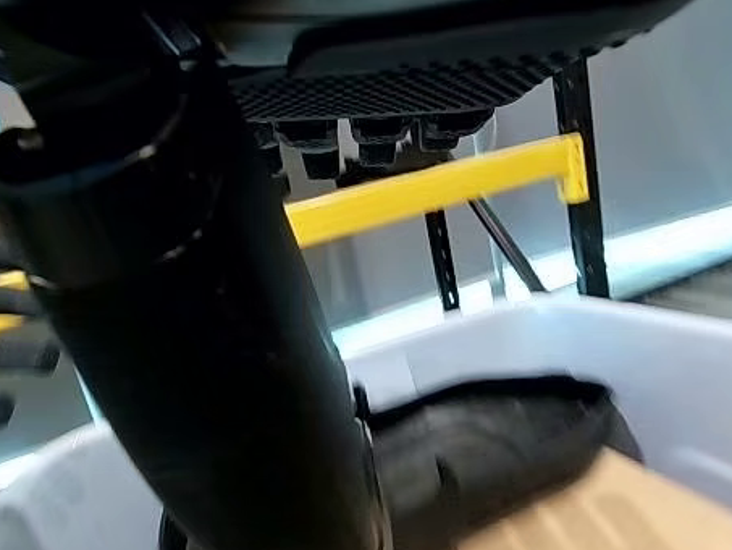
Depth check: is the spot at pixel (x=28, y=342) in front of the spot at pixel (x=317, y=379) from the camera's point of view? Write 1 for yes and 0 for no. 0
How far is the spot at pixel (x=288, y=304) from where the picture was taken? 0.070 metres
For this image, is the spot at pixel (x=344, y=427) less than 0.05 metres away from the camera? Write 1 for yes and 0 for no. 0
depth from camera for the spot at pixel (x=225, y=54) 0.061 metres
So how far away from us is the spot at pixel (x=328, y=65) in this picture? 0.063 metres
